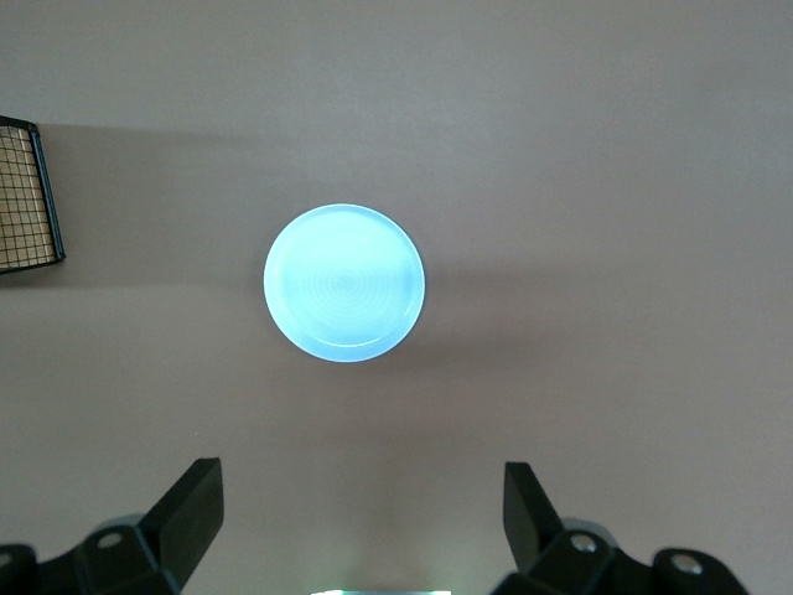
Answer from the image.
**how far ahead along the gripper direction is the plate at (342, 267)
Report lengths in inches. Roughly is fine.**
16

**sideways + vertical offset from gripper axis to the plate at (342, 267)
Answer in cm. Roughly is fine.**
left: 5 / up: 5

